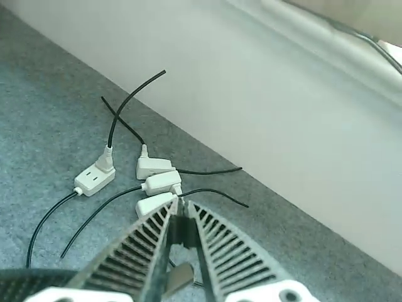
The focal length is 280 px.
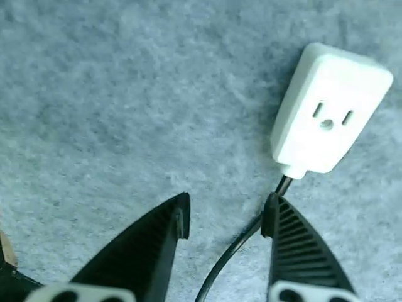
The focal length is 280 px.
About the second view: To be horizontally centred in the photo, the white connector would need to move left.
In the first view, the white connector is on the left.
